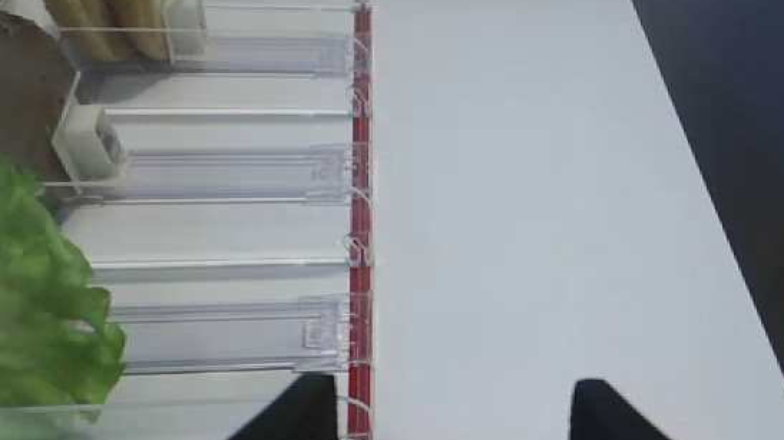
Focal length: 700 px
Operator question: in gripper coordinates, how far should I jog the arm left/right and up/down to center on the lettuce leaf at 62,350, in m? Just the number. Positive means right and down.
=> -0.147, 0.056
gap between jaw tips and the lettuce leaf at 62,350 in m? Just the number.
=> 0.203
